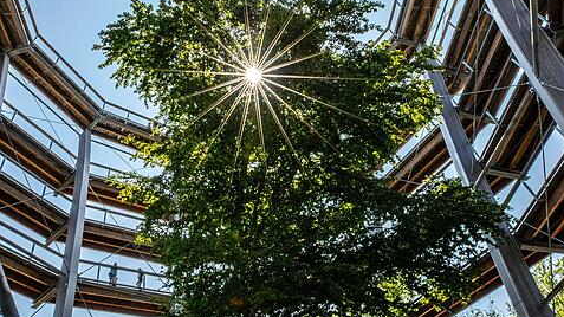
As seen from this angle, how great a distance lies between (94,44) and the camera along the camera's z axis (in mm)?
7846

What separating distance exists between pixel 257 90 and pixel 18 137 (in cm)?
1014

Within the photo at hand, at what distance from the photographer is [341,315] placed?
21.8ft

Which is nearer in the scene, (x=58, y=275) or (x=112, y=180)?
(x=112, y=180)

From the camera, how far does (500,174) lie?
39.5ft

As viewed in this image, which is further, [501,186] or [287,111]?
[501,186]

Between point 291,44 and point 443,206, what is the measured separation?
3.44m

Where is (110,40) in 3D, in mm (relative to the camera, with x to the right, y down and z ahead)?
(-2766, -1886, 7412)

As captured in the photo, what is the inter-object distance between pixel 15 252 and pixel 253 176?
8.43 meters

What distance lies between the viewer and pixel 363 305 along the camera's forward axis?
22.6ft

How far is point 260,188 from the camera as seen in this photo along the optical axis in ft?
24.4

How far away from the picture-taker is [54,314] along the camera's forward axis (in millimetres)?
12178

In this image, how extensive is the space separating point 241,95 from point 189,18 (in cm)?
146

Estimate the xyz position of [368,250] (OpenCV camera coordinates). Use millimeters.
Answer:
(1267, 1367, 6951)

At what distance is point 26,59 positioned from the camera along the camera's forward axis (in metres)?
13.7

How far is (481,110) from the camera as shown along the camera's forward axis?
14.1 meters

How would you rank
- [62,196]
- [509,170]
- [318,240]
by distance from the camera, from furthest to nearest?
[62,196], [509,170], [318,240]

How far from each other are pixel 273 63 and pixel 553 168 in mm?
5853

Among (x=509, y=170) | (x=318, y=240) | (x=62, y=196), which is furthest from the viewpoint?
(x=62, y=196)

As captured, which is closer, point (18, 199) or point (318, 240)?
point (318, 240)

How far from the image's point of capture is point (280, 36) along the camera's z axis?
7693mm

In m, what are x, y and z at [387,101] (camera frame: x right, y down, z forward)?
(1.70, -0.93, 7.86)

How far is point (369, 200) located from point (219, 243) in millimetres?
2369
